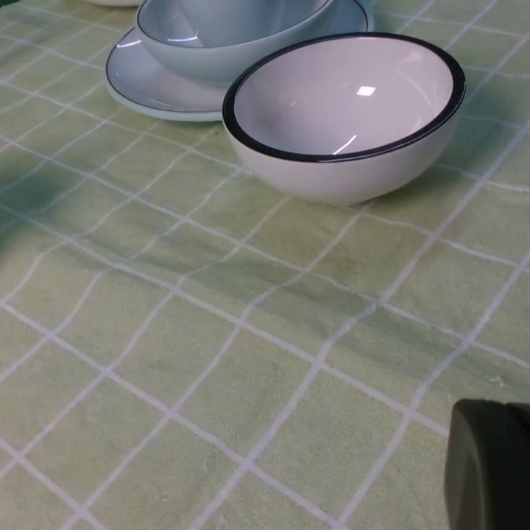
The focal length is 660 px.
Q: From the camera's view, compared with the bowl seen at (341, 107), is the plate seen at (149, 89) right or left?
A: Left
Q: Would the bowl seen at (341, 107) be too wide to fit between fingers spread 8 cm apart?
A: Yes
